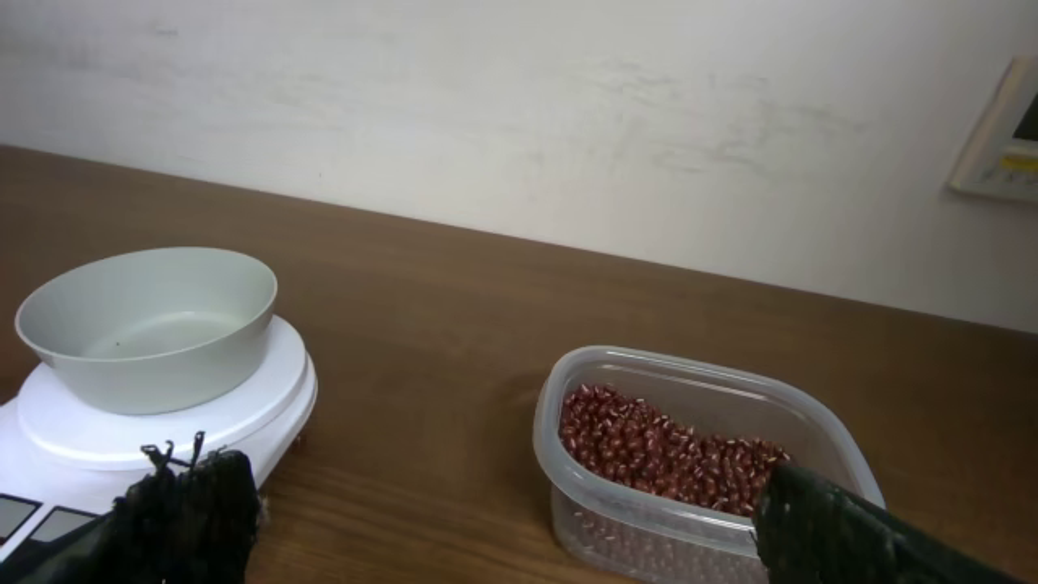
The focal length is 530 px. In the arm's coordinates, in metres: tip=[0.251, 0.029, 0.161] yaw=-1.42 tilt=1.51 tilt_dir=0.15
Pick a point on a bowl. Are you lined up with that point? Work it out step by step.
Bowl: pixel (146, 323)
Spot straight below the gripper: below the picture
Gap right in the picture ≈ -0.223 m
Gap up in the picture ≈ 0.211 m
Picture right, in the arm's axes = (cos(yaw), sin(yaw)) = (cos(-1.42), sin(-1.42)) = (0.150, -0.989)
Picture up, in the arm's axes = (-sin(yaw), cos(yaw)) = (0.989, 0.150)
Move = gap right × picture right + gap up × picture up = -0.223 × (0.150, -0.989) + 0.211 × (0.989, 0.150) = (0.175, 0.252) m
New position = tip + move = (0.251, 0.029) + (0.175, 0.252) = (0.426, 0.281) m
Length of the move = √(0.175² + 0.252²) = 0.307 m
Lined up (within 0.02 m)? 0.307 ≥ 0.02, so no
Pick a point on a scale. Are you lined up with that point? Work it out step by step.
Scale: pixel (73, 461)
Spot straight below the gripper: below the picture
Gap right in the picture ≈ -0.199 m
Gap up in the picture ≈ 0.112 m
Picture right, in the arm's axes = (cos(yaw), sin(yaw)) = (cos(-1.42), sin(-1.42)) = (0.150, -0.989)
Picture up, in the arm's axes = (-sin(yaw), cos(yaw)) = (0.989, 0.150)
Move = gap right × picture right + gap up × picture up = -0.199 × (0.150, -0.989) + 0.112 × (0.989, 0.150) = (0.081, 0.214) m
New position = tip + move = (0.251, 0.029) + (0.081, 0.214) = (0.332, 0.243) m
Length of the move = √(0.081² + 0.214²) = 0.229 m
Lined up (within 0.02 m)? 0.229 ≥ 0.02, so no
